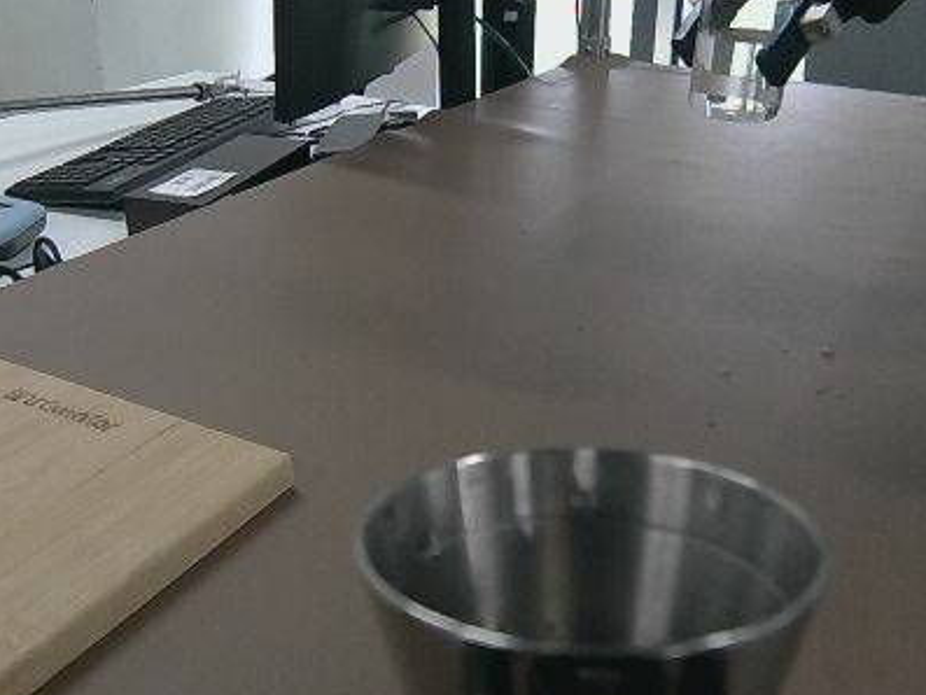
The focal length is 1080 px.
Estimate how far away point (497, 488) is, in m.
0.129
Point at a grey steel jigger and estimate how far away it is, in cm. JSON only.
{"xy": [598, 609], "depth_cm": 13.2}
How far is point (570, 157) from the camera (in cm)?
99.6
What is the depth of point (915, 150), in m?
1.033
